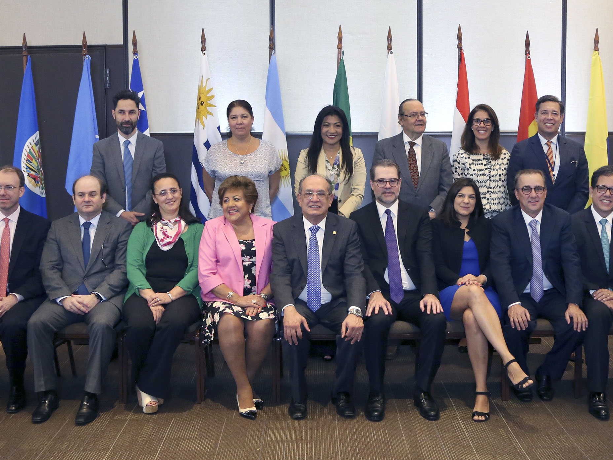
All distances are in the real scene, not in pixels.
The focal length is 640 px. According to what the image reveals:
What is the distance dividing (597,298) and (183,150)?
3.52 m

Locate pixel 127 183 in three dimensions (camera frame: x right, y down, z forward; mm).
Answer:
(-1231, -320, 4499)

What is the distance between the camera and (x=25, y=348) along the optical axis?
351 cm

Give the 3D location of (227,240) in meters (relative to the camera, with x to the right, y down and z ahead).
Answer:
(-0.43, 0.06, 3.52)

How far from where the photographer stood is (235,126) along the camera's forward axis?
428cm

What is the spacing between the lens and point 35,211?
525 centimetres

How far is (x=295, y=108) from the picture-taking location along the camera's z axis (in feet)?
18.0

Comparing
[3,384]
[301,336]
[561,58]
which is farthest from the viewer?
[561,58]

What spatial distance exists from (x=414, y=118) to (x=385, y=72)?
4.28 ft

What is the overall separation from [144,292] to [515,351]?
2052 mm

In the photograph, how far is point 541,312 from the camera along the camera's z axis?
3496 millimetres

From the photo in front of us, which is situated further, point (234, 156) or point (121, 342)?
point (234, 156)

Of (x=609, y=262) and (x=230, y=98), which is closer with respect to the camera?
(x=609, y=262)

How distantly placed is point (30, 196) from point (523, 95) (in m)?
4.09

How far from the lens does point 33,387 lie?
3855mm

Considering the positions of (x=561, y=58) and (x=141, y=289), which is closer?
(x=141, y=289)

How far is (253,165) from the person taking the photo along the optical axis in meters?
4.32

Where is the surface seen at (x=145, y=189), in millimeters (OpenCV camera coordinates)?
(-1107, -283, 4492)

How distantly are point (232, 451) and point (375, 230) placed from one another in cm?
140

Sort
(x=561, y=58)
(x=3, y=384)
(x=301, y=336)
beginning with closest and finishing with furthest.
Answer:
(x=301, y=336)
(x=3, y=384)
(x=561, y=58)

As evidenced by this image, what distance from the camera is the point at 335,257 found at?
11.3ft

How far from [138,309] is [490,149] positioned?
7.92 ft

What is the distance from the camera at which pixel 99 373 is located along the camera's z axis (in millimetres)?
3396
